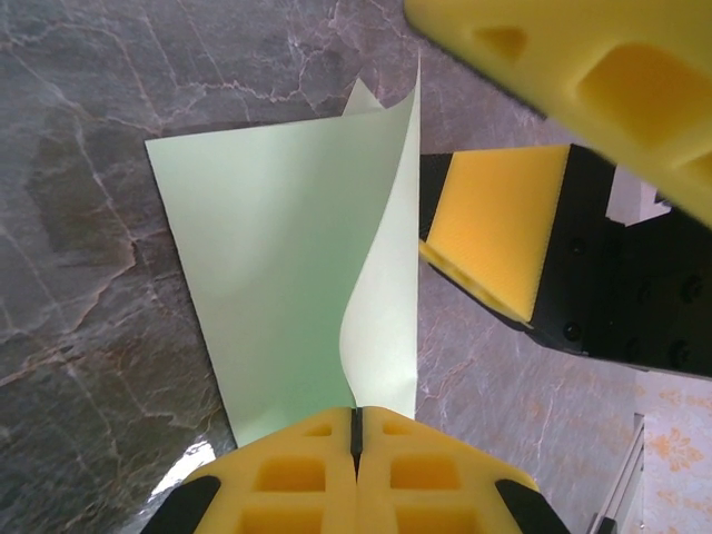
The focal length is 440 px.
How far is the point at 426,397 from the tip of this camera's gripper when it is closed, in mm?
77

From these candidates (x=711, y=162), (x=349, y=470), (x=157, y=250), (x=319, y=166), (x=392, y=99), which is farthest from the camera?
(x=392, y=99)

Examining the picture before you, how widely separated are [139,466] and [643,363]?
11.7 centimetres

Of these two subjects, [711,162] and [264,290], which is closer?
[711,162]

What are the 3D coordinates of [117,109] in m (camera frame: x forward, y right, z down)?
(0.079, -0.043, -0.029)

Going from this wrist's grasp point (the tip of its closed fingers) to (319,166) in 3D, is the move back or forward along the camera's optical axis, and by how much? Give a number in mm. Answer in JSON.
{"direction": "forward", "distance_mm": 21}

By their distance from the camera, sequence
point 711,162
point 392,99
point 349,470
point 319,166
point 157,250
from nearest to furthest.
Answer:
point 711,162 < point 349,470 < point 157,250 < point 319,166 < point 392,99

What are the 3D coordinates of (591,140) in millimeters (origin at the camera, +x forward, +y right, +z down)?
(47, 26, -14)

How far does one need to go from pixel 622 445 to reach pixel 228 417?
20.41 inches

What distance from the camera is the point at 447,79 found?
165 millimetres

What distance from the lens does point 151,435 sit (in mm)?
87

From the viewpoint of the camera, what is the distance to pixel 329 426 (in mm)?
81

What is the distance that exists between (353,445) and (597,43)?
0.210ft

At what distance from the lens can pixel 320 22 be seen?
0.380 feet

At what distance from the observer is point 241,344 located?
101 millimetres

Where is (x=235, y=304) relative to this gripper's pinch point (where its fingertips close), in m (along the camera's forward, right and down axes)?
(0.006, -0.027, -0.026)

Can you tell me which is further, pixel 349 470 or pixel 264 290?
pixel 264 290

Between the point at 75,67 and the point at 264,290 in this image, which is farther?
the point at 264,290

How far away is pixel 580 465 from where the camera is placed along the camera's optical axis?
340mm

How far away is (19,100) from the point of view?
6.8cm

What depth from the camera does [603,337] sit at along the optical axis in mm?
125

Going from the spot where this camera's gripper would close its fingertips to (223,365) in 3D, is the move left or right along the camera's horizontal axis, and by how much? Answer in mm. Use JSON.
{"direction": "left", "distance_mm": 30}

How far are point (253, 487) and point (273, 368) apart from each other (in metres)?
0.045

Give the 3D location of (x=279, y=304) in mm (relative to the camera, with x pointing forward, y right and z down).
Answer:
(108, -17, 9)

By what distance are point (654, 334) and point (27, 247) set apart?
0.134 m

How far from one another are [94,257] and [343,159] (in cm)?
6.7

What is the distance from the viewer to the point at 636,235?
127mm
